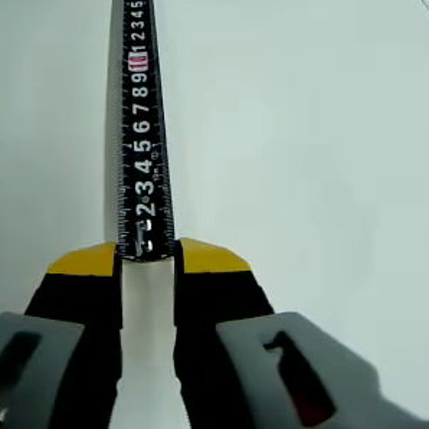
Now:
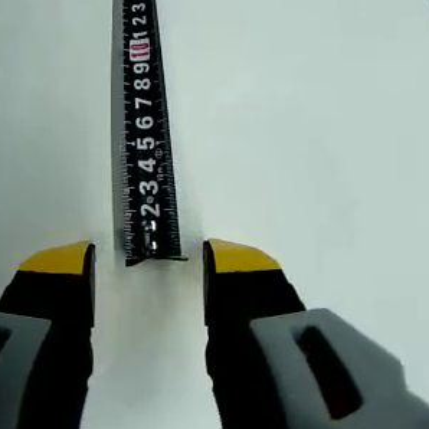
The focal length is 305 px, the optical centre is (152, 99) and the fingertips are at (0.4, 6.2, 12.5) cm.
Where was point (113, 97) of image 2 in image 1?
[110, 102]
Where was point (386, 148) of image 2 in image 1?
[383, 158]
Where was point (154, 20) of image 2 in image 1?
[153, 37]
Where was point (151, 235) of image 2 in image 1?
[145, 233]
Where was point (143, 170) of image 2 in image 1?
[139, 171]
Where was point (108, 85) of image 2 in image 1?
[105, 92]
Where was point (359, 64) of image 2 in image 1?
[355, 80]
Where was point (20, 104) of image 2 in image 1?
[30, 124]
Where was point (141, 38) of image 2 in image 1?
[140, 51]
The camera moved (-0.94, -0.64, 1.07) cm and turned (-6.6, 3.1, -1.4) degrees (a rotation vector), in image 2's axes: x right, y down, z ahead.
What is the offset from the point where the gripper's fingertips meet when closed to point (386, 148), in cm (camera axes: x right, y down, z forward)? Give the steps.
Match in image 1: (383, 158)
Lens distortion: large, but it has little effect on this depth
Corrected for the turn = (383, 158) rotated by (6.6, -3.1, 1.4) degrees = (354, 126)
Parallax in x = 354 - 386 = -32 px
Pixels from centre = 354 - 152 = 202 px
Depth = (focal length × move right - pixels from centre × move ahead) / parallax = (305 × (-0.94) - 202 × 1.07) / (-32) = (-286.7 - 216.14) / (-32) = -502.84 / (-32) = 15.7 cm
Right of the camera ≈ 15.6 cm
Down from the camera ≈ 3.3 cm
From the fingertips = (right, down, depth) - fingertips = (15.6, 3.3, 15.7) - (0.4, 6.2, 12.5) = (15.2, -2.9, 3.2) cm
Would closing now pinch that exact spot? no
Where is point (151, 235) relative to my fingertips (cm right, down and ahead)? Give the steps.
Match in image 1: (145, 233)
Lens distortion: too large to triangulate
Estimated depth ≈ 11.8 cm
Right of the camera ≈ 0.0 cm
Down from the camera ≈ 5.6 cm
From the fingertips = (right, down, depth) - fingertips = (0.0, 5.6, 11.8) - (0.4, 6.2, 12.5) = (-0.4, -0.6, -0.7) cm
Would closing now pinch that exact spot? yes
